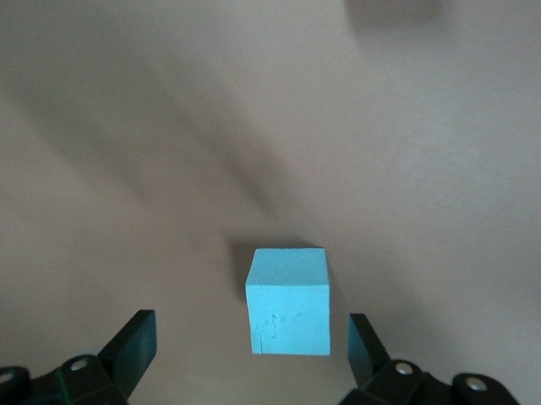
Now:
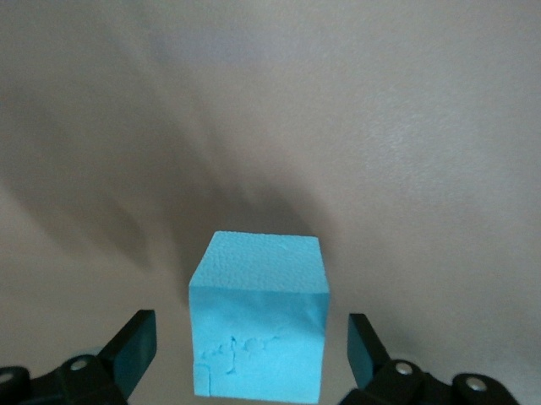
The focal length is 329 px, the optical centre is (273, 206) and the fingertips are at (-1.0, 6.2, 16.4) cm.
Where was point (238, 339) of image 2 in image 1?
[276, 316]
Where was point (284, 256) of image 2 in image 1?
[301, 263]
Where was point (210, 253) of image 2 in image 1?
[254, 264]
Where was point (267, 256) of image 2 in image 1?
[291, 264]
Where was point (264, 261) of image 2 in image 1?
[289, 267]
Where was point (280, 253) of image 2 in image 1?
[299, 261]
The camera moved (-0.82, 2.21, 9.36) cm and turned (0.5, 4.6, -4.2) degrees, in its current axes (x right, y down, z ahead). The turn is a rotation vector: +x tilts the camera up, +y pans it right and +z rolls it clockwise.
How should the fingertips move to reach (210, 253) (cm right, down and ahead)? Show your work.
Match in image 1: (254, 264)
Lens distortion: small
Corrected for the turn = (254, 264) rotated by (-0.5, -4.6, 4.2) degrees = (223, 265)
Shift in x = 223 - 210 = 13 px
Pixels from centre = 223 - 273 = -50 px
Depth = (focal length × move right - pixels from centre × move ahead) / shift = (329 × (-0.82) - (-50) × 9.36) / 13 = (-269.78 - (-468)) / 13 = 198.22 / 13 = 15.2 cm
Right of the camera = (x - centre x) × depth / focal length = (210 - 273) × 15.2 / 329 = -2.9 cm
Down from the camera = (y - centre y) × depth / focal length = (253 - 206) × 15.2 / 329 = 2.2 cm
Offset = (right, down, depth) - fingertips = (-2.9, 2.2, 15.2) - (-1.0, 6.2, 16.4) = (-1.9, -4.0, -1.2) cm
Between the fingers? no
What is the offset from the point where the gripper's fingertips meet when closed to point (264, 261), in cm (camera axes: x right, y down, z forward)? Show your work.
Match in image 1: (289, 267)
Lens distortion: small
Corrected for the turn = (289, 267) rotated by (-0.5, -4.6, 4.2) degrees = (258, 270)
Shift in y = 270 - 261 = 9 px, too small to triangulate
Depth by eye ≈ 15.0 cm
Right of the camera = (x - centre x) × depth / focal length = (264 - 273) × 15.0 / 329 = -0.4 cm
Down from the camera = (y - centre y) × depth / focal length = (261 - 206) × 15.0 / 329 = 2.5 cm
Offset = (right, down, depth) - fingertips = (-0.4, 2.5, 15.0) - (-1.0, 6.2, 16.4) = (0.6, -3.7, -1.4) cm
Between the fingers? no
